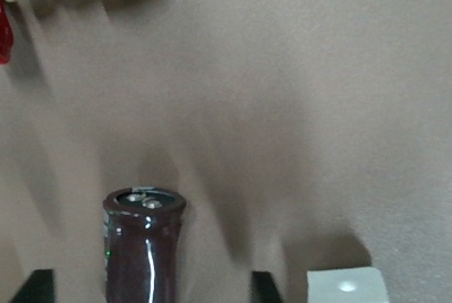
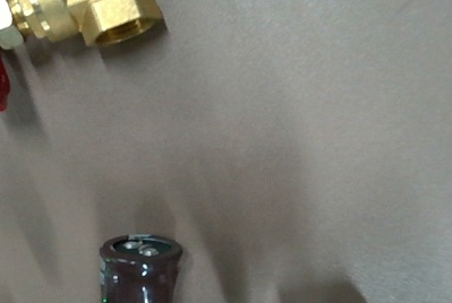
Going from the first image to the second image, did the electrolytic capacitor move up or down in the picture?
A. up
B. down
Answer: B.
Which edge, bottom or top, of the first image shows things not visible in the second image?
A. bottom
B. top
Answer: A.
